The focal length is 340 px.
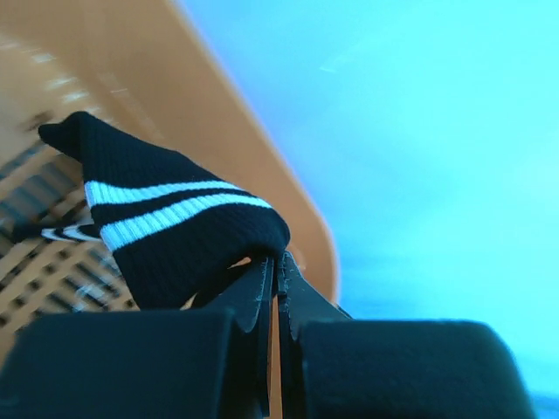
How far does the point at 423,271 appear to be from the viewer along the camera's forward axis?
48.5cm

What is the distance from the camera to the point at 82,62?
28.0cm

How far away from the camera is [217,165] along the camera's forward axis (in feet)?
1.072

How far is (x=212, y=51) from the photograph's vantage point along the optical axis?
0.279 metres

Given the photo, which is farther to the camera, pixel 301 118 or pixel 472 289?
pixel 472 289

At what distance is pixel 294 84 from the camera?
11.23 inches

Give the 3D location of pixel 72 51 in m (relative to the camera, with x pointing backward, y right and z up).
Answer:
(-0.274, -0.170, 0.131)

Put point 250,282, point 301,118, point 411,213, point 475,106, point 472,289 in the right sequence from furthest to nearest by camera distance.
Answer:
point 472,289 > point 411,213 > point 301,118 > point 475,106 > point 250,282

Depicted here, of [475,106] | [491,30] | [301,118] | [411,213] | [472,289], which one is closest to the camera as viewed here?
[491,30]

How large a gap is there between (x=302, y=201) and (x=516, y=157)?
0.187 meters

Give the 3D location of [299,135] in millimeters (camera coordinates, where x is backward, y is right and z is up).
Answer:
(-334, 18, 75)

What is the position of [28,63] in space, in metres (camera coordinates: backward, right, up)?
(-0.268, -0.201, 0.119)

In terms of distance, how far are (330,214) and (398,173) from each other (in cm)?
11.6

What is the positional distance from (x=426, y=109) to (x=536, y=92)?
0.234ft

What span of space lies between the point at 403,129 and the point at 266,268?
0.744 feet

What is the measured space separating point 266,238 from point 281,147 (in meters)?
0.233

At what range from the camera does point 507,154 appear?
282 mm

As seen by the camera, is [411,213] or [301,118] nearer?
[301,118]

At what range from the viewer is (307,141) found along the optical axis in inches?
13.30

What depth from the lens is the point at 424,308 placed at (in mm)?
592

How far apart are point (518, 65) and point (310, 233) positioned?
0.215 m

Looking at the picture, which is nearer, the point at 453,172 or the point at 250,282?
the point at 250,282

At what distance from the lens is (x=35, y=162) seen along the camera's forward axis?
0.269m
